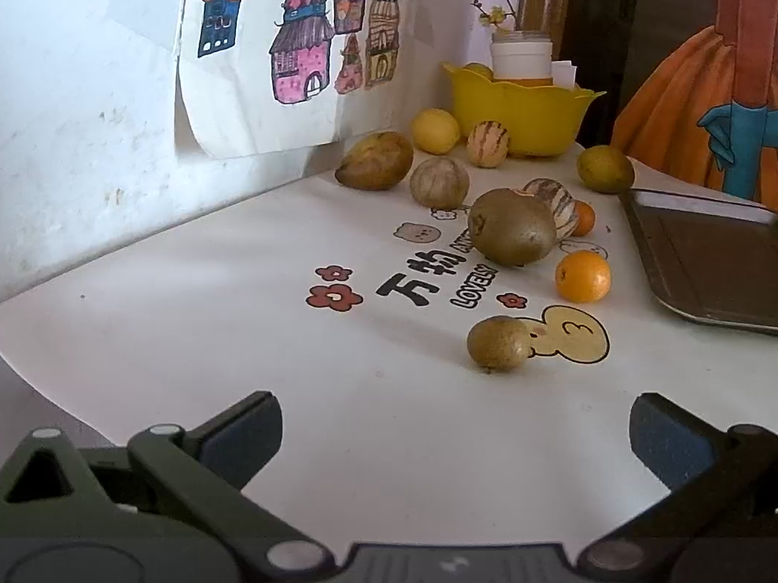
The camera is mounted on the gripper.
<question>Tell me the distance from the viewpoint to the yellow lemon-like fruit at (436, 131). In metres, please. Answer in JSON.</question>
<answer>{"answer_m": 0.635}</answer>
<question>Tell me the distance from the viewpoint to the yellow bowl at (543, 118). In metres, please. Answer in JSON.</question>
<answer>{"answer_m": 0.656}</answer>
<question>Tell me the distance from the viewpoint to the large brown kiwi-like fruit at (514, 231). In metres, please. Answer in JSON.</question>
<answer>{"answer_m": 0.354}</answer>
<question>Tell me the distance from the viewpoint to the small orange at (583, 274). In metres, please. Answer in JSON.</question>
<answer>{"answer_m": 0.331}</answer>
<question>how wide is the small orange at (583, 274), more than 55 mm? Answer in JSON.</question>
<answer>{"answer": false}</answer>
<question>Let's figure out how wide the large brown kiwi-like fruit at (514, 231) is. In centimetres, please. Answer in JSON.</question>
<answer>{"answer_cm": 5.9}</answer>
